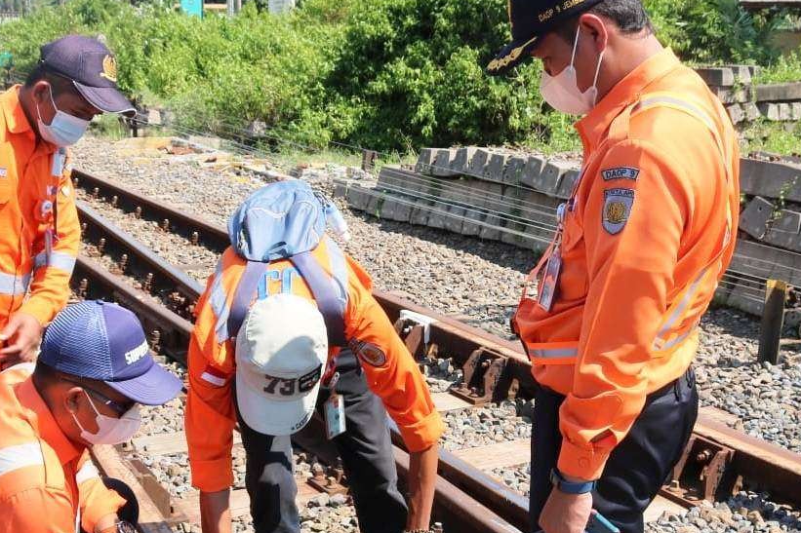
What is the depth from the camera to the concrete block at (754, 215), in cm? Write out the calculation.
Edge pixels: (763, 198), (747, 235)
Real span across the line of sight ≈ 32.4 cm
Apparent span = √((763 − 747)² + (235 − 198)²) = 40 px
Focal length ≈ 1110 px
Depth = focal length × real span ÷ apparent span = 1110 × 32.4 ÷ 40 = 899.1 cm
